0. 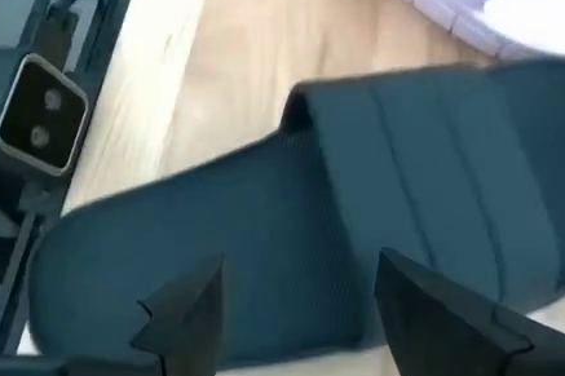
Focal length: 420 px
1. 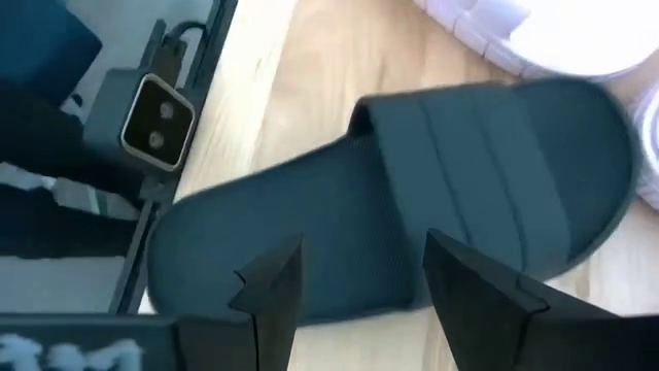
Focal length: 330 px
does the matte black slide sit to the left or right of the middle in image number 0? right
